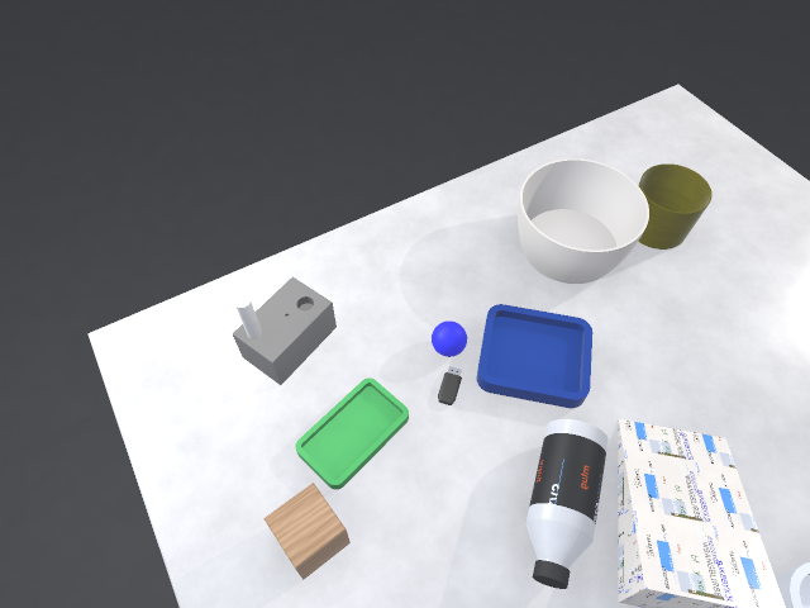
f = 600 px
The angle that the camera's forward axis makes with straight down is 34°.
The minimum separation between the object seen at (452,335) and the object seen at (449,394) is 1.0 centimetres.
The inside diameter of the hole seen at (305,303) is 1.9 centimetres.
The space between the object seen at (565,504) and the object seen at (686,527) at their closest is 2.1 centimetres.
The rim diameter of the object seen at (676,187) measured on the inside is 8.1 centimetres.
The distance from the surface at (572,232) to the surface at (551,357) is 19.3 centimetres.
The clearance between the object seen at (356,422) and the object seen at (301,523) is 1.5 centimetres.
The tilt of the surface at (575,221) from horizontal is 0°.
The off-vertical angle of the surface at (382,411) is 90°.
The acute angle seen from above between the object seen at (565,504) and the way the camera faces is 18°.
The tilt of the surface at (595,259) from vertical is 3°.
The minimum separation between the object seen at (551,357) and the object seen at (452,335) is 1.7 centimetres.
